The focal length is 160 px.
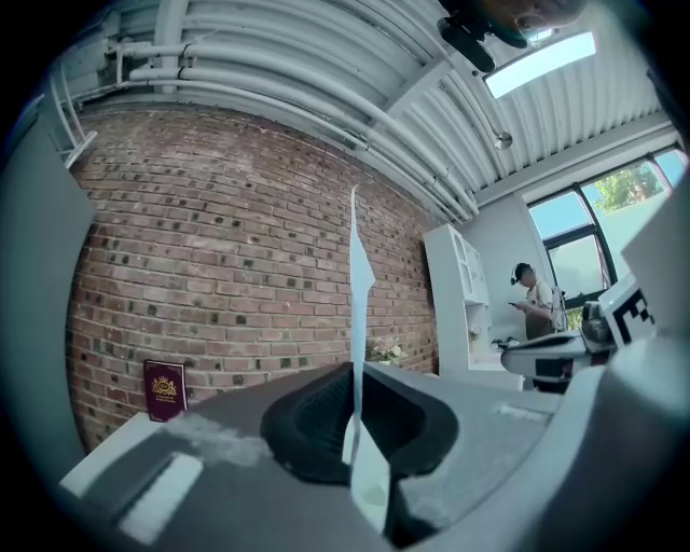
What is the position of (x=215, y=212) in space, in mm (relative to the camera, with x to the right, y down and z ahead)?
(-589, -293, 571)

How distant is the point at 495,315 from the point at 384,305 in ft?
5.186

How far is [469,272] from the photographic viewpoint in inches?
46.56

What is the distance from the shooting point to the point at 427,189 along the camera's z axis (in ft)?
5.067

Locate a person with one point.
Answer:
(534,306)

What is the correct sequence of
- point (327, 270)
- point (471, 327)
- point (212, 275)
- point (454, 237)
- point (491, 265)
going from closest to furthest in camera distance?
1. point (212, 275)
2. point (327, 270)
3. point (454, 237)
4. point (471, 327)
5. point (491, 265)

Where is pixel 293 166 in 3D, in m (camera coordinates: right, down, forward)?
(-0.337, -0.696, 0.858)

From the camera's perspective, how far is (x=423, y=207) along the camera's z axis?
1700 millimetres

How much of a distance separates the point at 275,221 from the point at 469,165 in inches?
90.12

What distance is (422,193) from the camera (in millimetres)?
1649

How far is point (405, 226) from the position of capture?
4.429ft

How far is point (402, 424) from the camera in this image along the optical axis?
6.1 centimetres

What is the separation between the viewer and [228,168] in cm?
63.0

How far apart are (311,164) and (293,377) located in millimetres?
1208

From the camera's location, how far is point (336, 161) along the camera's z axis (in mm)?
1088

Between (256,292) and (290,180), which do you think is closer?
(256,292)

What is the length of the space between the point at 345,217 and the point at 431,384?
1.017 m

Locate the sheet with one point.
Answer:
[353,270]

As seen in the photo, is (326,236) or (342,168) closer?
(326,236)
